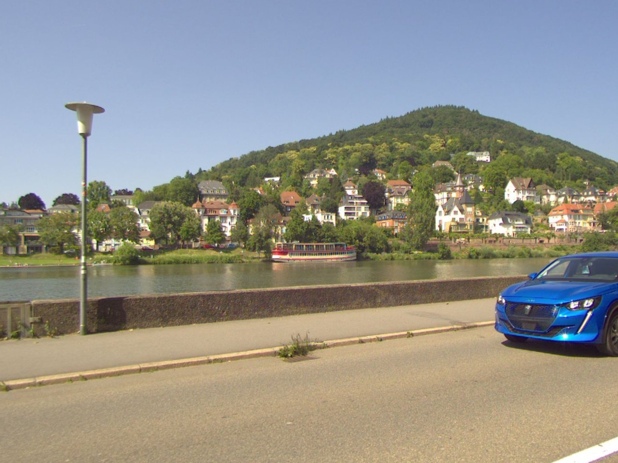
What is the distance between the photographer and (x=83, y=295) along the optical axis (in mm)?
8212

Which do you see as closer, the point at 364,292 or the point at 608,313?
the point at 608,313

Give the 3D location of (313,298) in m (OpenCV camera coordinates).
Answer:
(0.09, 1.51, 10.78)

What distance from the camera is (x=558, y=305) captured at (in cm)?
745

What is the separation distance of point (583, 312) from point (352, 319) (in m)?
3.88

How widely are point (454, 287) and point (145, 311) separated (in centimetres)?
857

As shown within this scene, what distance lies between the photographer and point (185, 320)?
9.24m

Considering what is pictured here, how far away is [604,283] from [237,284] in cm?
678

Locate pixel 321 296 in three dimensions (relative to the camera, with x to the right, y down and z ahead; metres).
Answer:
(0.30, 1.48, 10.96)

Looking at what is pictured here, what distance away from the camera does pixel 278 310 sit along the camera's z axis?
33.8 ft

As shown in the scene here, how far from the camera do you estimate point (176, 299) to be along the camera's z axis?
30.0 ft

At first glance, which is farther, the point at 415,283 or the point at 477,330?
the point at 415,283

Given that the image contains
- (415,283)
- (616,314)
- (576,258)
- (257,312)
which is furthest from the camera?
(415,283)

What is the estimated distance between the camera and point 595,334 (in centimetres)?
732

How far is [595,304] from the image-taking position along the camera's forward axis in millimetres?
7011

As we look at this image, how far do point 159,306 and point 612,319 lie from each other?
7.69 metres

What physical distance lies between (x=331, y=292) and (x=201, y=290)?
10.5 feet

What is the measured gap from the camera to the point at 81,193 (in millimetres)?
8209

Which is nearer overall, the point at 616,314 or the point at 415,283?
the point at 616,314

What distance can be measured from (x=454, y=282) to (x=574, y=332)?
18.8 ft

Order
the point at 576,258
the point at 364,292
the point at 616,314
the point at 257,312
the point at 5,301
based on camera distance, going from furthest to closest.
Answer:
the point at 364,292
the point at 257,312
the point at 576,258
the point at 5,301
the point at 616,314

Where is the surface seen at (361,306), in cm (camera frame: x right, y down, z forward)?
(123, 173, 1097)

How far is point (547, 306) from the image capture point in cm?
762
